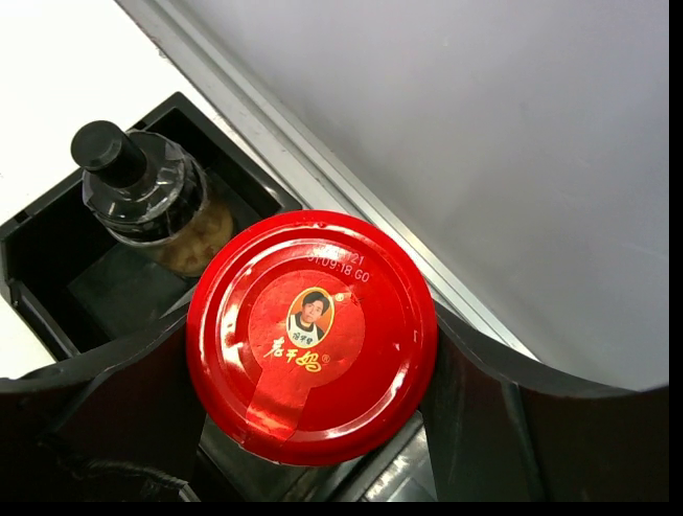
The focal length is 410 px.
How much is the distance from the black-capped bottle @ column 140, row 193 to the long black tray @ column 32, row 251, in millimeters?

I'd say 114 mm.

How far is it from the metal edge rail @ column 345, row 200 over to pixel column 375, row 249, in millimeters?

Straight line: 249 mm.

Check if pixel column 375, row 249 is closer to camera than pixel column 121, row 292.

yes

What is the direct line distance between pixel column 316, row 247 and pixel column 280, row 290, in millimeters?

approx 15 mm

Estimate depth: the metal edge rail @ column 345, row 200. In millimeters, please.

I'd say 355 mm.

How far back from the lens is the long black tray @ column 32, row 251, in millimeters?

Close to 260 mm.

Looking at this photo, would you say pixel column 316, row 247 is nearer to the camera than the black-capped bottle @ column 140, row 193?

yes

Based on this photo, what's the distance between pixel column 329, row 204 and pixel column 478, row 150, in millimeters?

I'd say 148 mm.

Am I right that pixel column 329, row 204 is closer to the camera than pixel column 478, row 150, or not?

no

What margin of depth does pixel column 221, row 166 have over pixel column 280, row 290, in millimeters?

About 191 mm.

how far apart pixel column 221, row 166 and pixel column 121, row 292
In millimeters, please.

That's roughly 122 mm.

